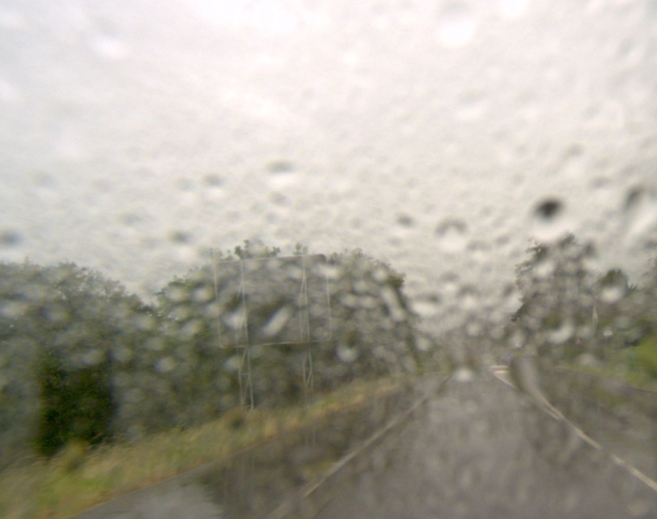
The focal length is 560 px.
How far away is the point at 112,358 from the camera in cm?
3256

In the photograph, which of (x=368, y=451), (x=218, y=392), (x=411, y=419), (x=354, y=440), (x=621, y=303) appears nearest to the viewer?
(x=368, y=451)

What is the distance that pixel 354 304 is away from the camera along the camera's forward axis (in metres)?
58.5

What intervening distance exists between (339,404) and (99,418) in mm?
18938

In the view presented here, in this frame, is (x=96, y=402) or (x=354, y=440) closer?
(x=354, y=440)

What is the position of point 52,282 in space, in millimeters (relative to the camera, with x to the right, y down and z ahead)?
(-12489, 1487, 31039)

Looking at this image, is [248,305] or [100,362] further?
[100,362]

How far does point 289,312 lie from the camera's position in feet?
60.6

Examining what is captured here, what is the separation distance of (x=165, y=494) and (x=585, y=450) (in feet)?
18.5

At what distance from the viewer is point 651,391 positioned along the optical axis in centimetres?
1603

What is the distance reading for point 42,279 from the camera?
106 ft

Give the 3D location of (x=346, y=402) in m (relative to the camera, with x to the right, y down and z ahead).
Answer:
(0.63, 4.60, 17.85)

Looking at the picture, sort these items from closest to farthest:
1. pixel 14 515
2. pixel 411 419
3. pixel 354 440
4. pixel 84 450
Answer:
pixel 14 515 → pixel 354 440 → pixel 411 419 → pixel 84 450

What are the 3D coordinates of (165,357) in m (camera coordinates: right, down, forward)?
(-7.39, 4.89, 28.93)

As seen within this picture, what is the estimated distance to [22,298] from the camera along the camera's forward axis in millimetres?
34018

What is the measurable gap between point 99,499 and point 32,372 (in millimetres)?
23300

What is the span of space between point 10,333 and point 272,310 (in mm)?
17785

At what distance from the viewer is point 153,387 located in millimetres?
28762

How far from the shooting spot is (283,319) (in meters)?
18.4

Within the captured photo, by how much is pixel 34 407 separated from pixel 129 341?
15.9ft

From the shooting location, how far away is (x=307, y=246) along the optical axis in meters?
48.8

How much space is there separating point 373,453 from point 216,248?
39.0m

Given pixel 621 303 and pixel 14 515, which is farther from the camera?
pixel 621 303
